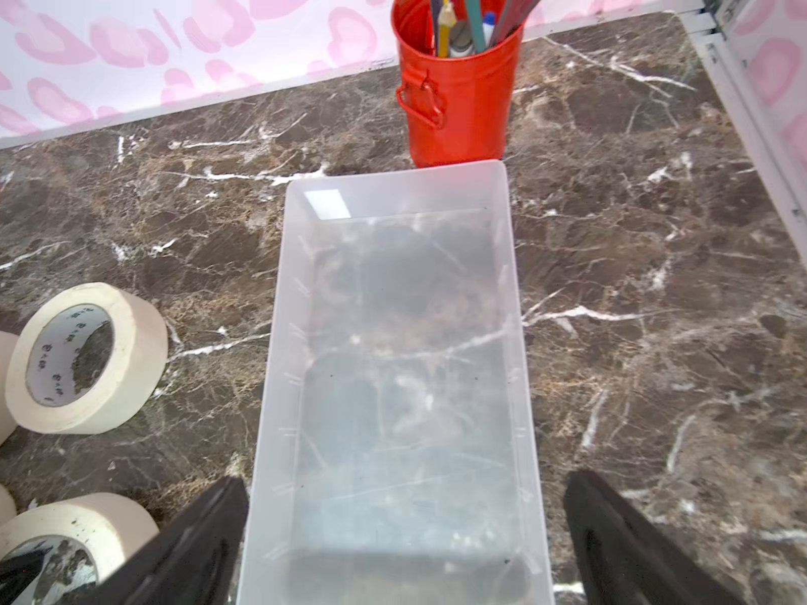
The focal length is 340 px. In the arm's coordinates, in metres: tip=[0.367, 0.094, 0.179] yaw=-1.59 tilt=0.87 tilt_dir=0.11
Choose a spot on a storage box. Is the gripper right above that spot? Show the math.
Storage box: at (397, 507)
Where the gripper would land: (433, 472)
Gap right in the image ~ -0.027 m
Gap up in the image ~ -0.022 m
Image right, in the arm's axes = (cos(yaw), sin(yaw)) = (cos(-1.59), sin(-1.59)) = (-0.019, -1.000)
Image up, in the arm's axes = (-sin(yaw), cos(yaw)) = (1.000, -0.019)
Move = gap right * image right + gap up * image up = -0.027 * (-0.019, -1.000) + (-0.022) * (1.000, -0.019) = (-0.021, 0.027) m
Target = tip + move = (0.367, 0.094) + (-0.021, 0.027) = (0.346, 0.121) m
Length of the move = sqrt((-0.021)**2 + 0.027**2) = 0.034 m
Lined up (within 0.02 m)? 0.034 >= 0.02, so no
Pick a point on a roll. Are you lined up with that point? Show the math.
Roll: at (94, 394)
Where the gripper would land: (433, 472)
Gap right in the image ~ -0.260 m
Gap up in the image ~ 0.050 m
Image right, in the arm's axes = (cos(yaw), sin(yaw)) = (cos(-1.59), sin(-1.59)) = (-0.019, -1.000)
Image up, in the arm's axes = (-sin(yaw), cos(yaw)) = (1.000, -0.019)
Move = gap right * image right + gap up * image up = -0.260 * (-0.019, -1.000) + 0.050 * (1.000, -0.019) = (0.055, 0.259) m
Target = tip + move = (0.367, 0.094) + (0.055, 0.259) = (0.422, 0.353) m
Length of the move = sqrt(0.055**2 + 0.259**2) = 0.265 m
Lined up (within 0.02 m)? 0.265 >= 0.02, so no
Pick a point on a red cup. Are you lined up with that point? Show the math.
Red cup: at (454, 95)
Where the gripper would land: (433, 472)
Gap right in the image ~ 0.029 m
Gap up in the image ~ 0.229 m
Image right, in the arm's axes = (cos(yaw), sin(yaw)) = (cos(-1.59), sin(-1.59)) = (-0.019, -1.000)
Image up, in the arm's axes = (-sin(yaw), cos(yaw)) = (1.000, -0.019)
Move = gap right * image right + gap up * image up = 0.029 * (-0.019, -1.000) + 0.229 * (1.000, -0.019) = (0.228, -0.033) m
Target = tip + move = (0.367, 0.094) + (0.228, -0.033) = (0.595, 0.061) m
Length of the move = sqrt(0.228**2 + (-0.033)**2) = 0.230 m
Lined up (within 0.02 m)? 0.230 >= 0.02, so no
